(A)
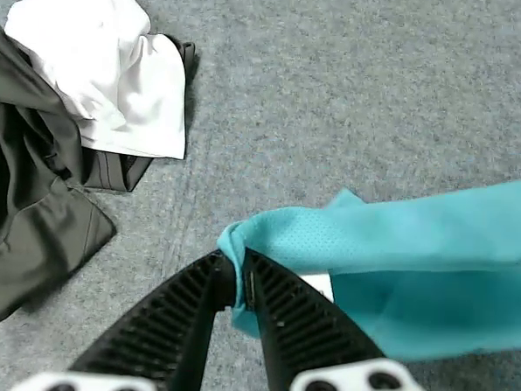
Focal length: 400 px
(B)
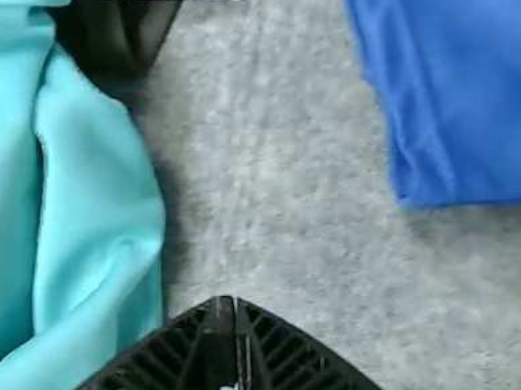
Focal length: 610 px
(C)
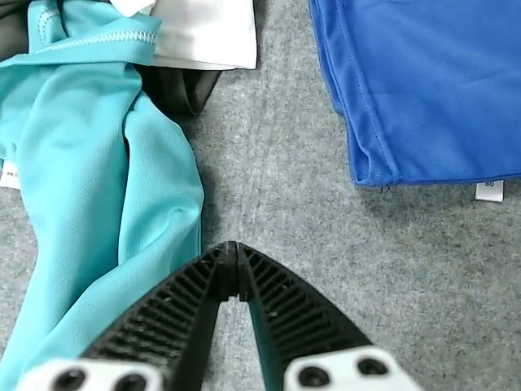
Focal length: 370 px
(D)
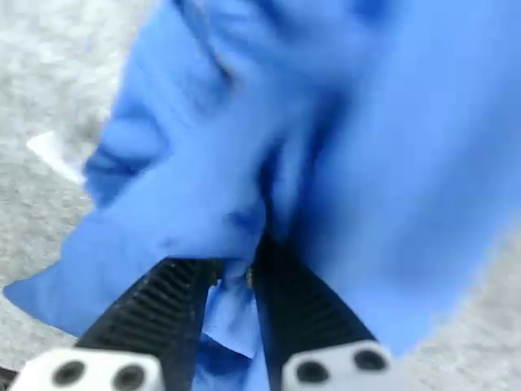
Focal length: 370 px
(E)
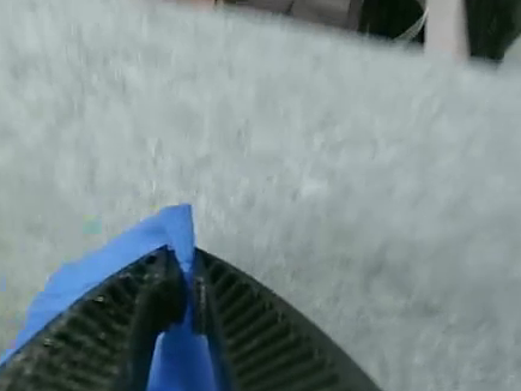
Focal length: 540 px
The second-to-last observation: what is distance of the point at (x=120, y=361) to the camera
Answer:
Estimated at 7.5 cm.
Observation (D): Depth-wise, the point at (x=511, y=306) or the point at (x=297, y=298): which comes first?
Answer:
I'd say the point at (x=297, y=298).
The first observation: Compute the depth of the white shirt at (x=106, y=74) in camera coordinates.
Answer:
The white shirt at (x=106, y=74) sits about 31.7 cm away.
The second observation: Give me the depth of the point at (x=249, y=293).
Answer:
I'd estimate 25.1 cm.
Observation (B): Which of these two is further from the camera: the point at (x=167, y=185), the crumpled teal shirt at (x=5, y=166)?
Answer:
It would be the point at (x=167, y=185).
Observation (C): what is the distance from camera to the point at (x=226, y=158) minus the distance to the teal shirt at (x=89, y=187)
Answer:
Approximately 5.2 cm.
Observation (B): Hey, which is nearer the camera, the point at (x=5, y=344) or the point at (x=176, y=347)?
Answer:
The point at (x=176, y=347) sits closer.
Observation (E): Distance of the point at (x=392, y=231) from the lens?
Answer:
Looks like 29.5 cm.
